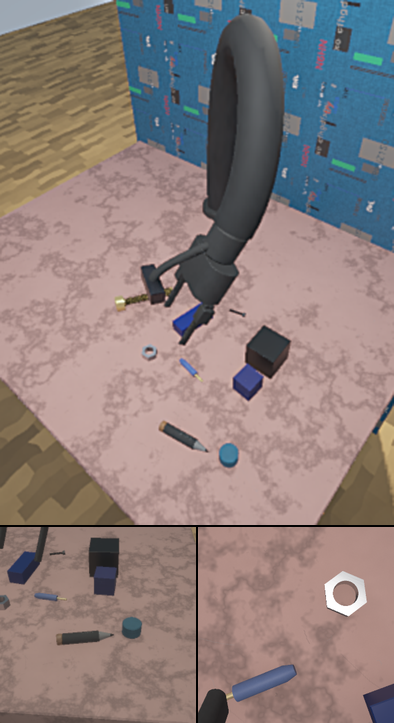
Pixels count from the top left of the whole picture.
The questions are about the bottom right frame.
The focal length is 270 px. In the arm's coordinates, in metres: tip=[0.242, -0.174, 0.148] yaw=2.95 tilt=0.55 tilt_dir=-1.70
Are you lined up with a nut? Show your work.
Nut: at (350, 582)
Going straight down, the gripper lands at: (331, 667)
Offset right in the picture ~ 0.012 m
Offset up in the picture ~ 0.056 m
Picture right, in the arm's axes = (cos(yaw), sin(yaw)) = (cos(2.95), sin(2.95)) = (-0.982, 0.190)
Picture up, in the arm's axes = (-sin(yaw), cos(yaw)) = (-0.190, -0.982)
Move = offset right * picture right + offset up * picture up = 0.012 * (-0.982, 0.190) + 0.056 * (-0.190, -0.982) = (-0.022, -0.053) m
New position = tip + move = (0.242, -0.174) + (-0.022, -0.053) = (0.220, -0.227) m
Distance to move = sqrt((-0.022)**2 + (-0.053)**2) = 0.057 m
Lined up (within 0.02 m)? 0.057 >= 0.02, so no
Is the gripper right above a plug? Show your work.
Plug: at (262, 682)
Going straight down, the gripper lands at: (331, 667)
Offset right in the picture ~ -0.044 m
Offset up in the picture ~ -0.008 m
Picture right, in the arm's axes = (cos(yaw), sin(yaw)) = (cos(2.95), sin(2.95)) = (-0.982, 0.190)
Picture up, in the arm's axes = (-sin(yaw), cos(yaw)) = (-0.190, -0.982)
Move = offset right * picture right + offset up * picture up = -0.044 * (-0.982, 0.190) + (-0.008) * (-0.190, -0.982) = (0.045, -0.001) m
New position = tip + move = (0.242, -0.174) + (0.045, -0.001) = (0.287, -0.175) m
Distance to move = sqrt(0.045**2 + (-0.001)**2) = 0.045 m
Lined up (within 0.02 m)? 0.045 >= 0.02, so no
